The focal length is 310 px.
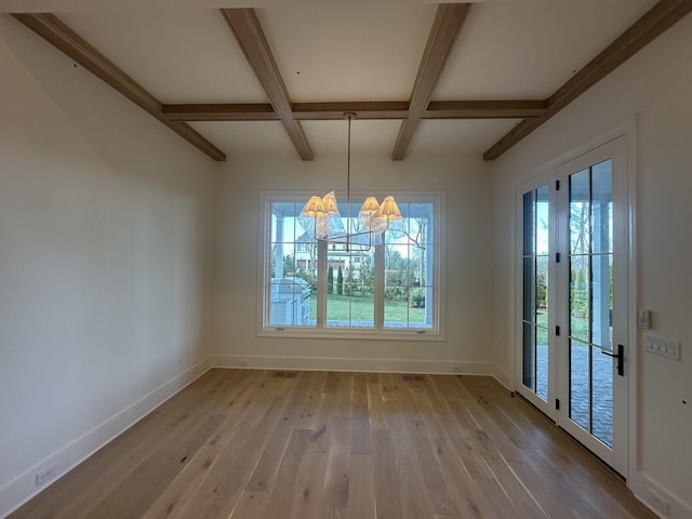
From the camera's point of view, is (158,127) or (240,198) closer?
(158,127)

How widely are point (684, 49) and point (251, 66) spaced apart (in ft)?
8.77

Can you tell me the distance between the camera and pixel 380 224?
2.71m

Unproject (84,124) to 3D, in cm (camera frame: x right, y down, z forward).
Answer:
(-195, -101, 228)

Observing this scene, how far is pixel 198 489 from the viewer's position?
6.50ft

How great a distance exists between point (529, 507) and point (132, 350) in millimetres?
3295

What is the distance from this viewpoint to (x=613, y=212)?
2.21m

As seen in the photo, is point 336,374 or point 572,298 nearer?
point 572,298

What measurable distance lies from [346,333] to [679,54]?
384 centimetres

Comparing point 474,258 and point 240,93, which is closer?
point 240,93

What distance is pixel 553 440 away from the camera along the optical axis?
8.52ft

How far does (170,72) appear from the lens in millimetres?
2467

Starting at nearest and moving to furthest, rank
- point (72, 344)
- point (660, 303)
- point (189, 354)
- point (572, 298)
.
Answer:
point (660, 303)
point (72, 344)
point (572, 298)
point (189, 354)

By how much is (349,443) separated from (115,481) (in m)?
1.65

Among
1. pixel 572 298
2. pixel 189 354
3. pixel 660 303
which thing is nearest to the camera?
pixel 660 303

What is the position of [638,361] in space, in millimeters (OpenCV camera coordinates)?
(1897, 663, 1979)

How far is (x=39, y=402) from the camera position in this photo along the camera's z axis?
6.43 ft

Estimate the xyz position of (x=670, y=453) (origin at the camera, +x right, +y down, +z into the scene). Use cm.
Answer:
(189, 113, 177)

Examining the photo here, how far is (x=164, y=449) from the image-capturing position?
241cm

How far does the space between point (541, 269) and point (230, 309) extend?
3863 millimetres

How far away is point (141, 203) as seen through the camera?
2902 mm

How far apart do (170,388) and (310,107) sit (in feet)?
10.9

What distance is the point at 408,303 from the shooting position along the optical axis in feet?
14.1
